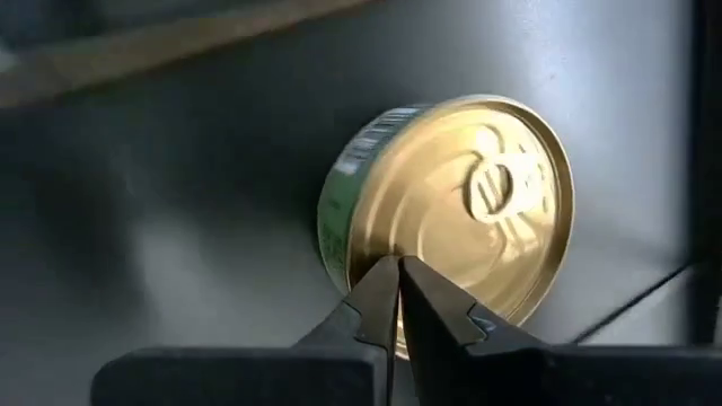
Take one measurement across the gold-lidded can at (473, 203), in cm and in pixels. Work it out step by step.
Actual size ≈ 9.0 cm
Endpoints: (327, 177), (571, 222)
Apparent size = √((571 − 327)² + (222 − 177)²) = 248 px
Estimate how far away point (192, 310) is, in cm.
11.7
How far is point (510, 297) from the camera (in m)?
0.130
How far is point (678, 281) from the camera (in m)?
0.211
